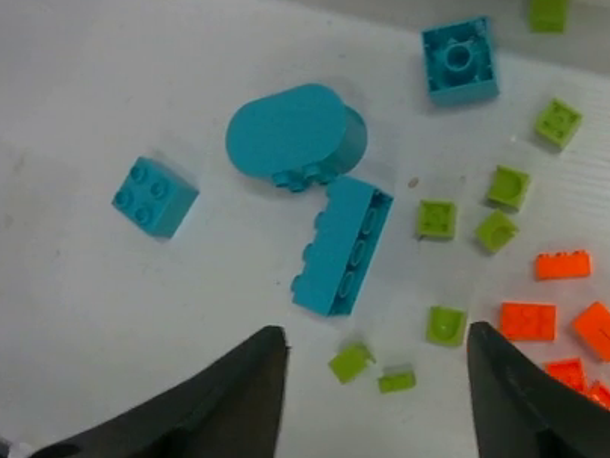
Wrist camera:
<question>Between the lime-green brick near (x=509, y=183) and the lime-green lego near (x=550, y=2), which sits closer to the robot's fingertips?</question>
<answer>The lime-green brick</answer>
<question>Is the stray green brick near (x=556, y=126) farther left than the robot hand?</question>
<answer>No</answer>
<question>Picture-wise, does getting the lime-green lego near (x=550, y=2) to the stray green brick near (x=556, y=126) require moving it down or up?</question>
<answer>Down</answer>
